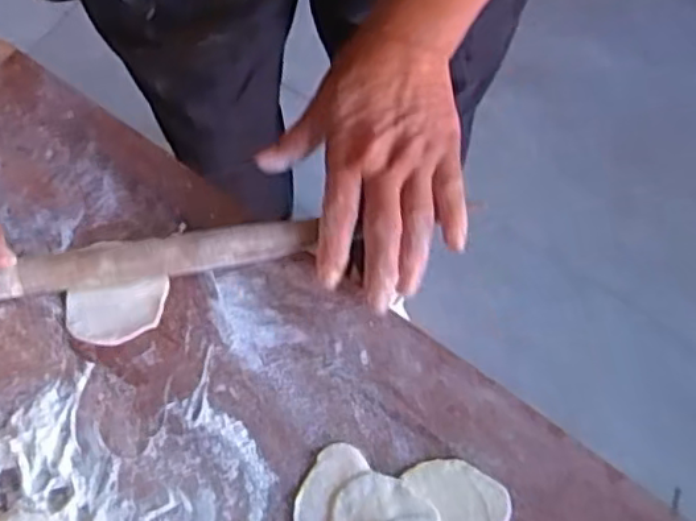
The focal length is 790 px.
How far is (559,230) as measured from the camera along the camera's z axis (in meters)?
1.201

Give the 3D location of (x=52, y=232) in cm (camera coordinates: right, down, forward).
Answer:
(-19.2, -1.8, 49.4)

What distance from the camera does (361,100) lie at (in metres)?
0.465

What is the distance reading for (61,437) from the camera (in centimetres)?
44.4

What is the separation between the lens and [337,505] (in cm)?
43.9

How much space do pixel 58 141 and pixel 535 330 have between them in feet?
2.634

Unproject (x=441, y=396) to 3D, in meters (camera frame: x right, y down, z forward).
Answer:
(0.055, 0.081, 0.471)

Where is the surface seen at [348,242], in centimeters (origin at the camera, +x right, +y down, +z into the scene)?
(-0.1, -1.1, 46.9)

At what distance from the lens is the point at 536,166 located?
121.9cm

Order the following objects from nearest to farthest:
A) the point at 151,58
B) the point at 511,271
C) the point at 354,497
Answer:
1. the point at 354,497
2. the point at 151,58
3. the point at 511,271

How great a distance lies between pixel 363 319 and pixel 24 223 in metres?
0.229

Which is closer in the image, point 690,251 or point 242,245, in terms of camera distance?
point 242,245

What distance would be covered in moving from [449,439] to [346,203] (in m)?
0.150

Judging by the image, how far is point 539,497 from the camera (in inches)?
17.85

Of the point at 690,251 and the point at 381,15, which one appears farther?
the point at 690,251

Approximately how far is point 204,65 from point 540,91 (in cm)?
73.6

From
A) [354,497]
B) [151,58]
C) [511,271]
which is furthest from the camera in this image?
[511,271]

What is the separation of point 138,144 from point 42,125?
0.071 metres

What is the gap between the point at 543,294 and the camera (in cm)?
117.0

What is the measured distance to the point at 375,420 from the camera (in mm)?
464

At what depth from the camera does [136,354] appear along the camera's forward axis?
0.469 meters

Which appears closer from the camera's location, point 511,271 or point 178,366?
point 178,366

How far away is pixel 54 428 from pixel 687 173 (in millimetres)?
1073
